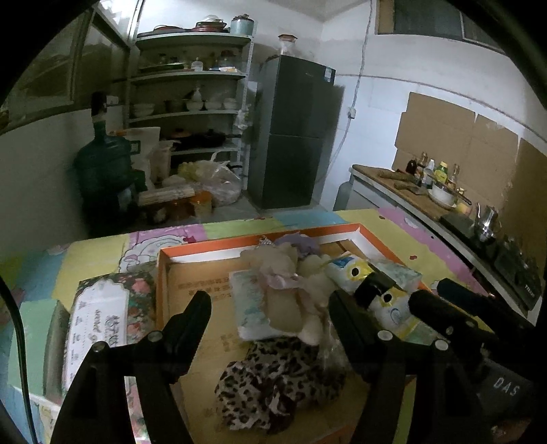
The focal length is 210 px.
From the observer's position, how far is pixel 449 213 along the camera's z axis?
2.399 feet

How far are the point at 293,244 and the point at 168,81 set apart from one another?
193.6 cm

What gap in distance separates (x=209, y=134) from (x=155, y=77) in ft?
2.43

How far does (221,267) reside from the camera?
245mm

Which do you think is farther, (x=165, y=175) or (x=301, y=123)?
(x=301, y=123)

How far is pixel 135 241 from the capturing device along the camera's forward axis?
0.882 ft

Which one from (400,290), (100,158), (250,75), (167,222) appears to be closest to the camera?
(400,290)

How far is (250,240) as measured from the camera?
0.847ft

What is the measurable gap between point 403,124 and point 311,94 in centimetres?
80.1

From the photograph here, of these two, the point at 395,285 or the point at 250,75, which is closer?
the point at 395,285

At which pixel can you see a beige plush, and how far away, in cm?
(291,297), 13.5 cm

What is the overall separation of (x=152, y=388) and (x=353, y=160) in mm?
2014

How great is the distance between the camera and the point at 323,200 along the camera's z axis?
223.1 centimetres

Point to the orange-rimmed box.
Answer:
(255,239)

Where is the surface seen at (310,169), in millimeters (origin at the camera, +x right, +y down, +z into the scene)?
(390, -687, 2000)

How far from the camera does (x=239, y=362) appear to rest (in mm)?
140

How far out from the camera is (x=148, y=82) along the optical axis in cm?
115.6

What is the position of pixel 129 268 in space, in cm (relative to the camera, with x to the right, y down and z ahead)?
(-18.4, 3.9, 22.4)

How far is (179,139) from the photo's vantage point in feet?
4.90

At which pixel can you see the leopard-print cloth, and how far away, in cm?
[270, 383], 12.3 cm
